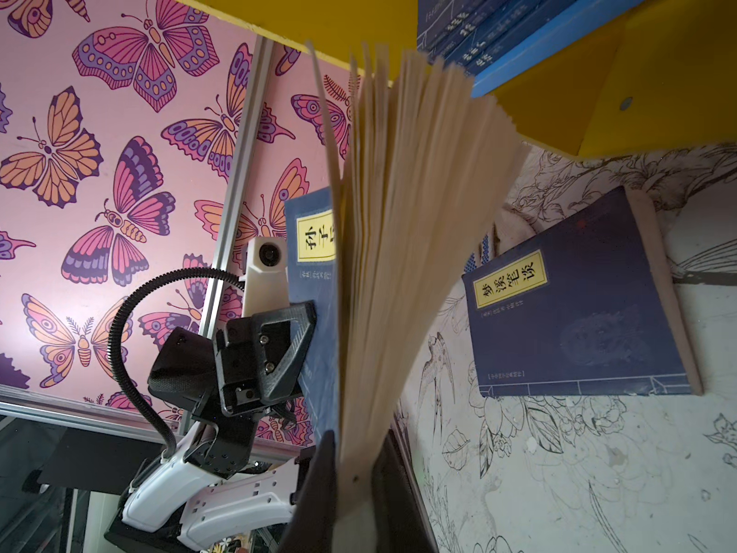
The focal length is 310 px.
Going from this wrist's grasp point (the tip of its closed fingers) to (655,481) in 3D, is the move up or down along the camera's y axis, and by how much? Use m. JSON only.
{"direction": "down", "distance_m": 0.065}

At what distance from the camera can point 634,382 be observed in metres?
0.21

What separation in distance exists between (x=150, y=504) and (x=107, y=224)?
50.1 centimetres

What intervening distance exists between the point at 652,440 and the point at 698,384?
0.138 feet

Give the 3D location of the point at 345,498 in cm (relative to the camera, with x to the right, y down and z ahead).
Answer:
(-0.6, 5.0, 7.5)

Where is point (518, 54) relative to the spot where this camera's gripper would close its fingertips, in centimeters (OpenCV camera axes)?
(9.0, -16.5, 8.1)

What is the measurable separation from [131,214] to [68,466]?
24.07 inches

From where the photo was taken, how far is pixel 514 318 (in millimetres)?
315

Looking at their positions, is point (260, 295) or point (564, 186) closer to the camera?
point (260, 295)

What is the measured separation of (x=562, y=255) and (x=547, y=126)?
11.0cm

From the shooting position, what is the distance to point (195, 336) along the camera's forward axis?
306 mm

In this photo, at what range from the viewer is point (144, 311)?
0.66m

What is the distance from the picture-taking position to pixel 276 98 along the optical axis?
0.58 meters

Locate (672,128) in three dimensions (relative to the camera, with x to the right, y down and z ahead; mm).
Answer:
(208, -96, 223)

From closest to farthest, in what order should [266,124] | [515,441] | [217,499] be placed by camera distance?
[515,441], [217,499], [266,124]

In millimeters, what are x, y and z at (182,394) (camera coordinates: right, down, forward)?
(-182, 107, 295)

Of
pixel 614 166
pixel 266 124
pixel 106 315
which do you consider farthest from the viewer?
pixel 106 315

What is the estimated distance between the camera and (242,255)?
0.65 metres

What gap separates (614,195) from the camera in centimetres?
23.5

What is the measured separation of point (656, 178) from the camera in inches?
9.33

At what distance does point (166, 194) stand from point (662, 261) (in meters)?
0.73

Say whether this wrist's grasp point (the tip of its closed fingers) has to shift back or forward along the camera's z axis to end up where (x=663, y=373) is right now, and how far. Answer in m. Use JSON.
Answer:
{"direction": "forward", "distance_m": 0.102}

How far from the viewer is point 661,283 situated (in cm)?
20.8

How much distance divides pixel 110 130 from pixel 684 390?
2.740ft

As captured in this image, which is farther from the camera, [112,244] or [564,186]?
[112,244]

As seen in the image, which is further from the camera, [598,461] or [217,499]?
[217,499]

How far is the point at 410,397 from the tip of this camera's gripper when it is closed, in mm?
460
